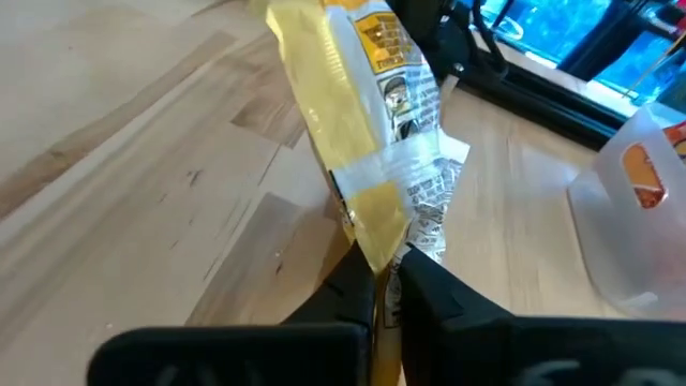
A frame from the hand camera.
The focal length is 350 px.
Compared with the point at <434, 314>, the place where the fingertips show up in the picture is higher.
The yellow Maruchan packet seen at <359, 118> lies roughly 0.042 m from the fingertips.
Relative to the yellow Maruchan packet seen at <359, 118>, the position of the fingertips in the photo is lower.
